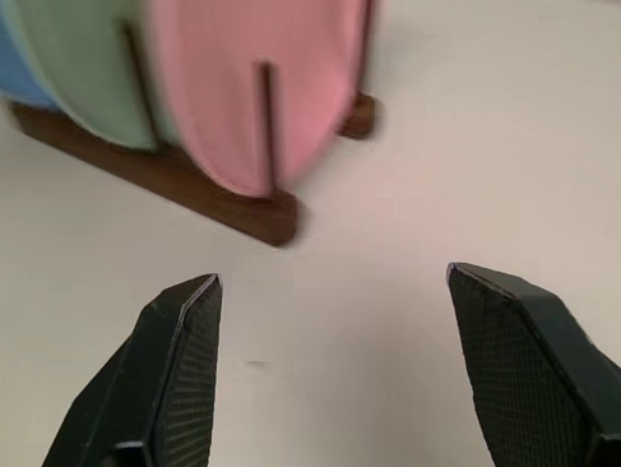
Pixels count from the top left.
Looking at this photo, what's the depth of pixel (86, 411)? Roughly 0.061 meters.
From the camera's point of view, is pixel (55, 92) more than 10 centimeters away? yes
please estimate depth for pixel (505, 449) 0.077 meters, roughly.
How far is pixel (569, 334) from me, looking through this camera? 0.070 meters from the camera.
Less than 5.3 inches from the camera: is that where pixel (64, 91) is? no
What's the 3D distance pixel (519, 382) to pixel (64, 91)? roughly 0.218 meters
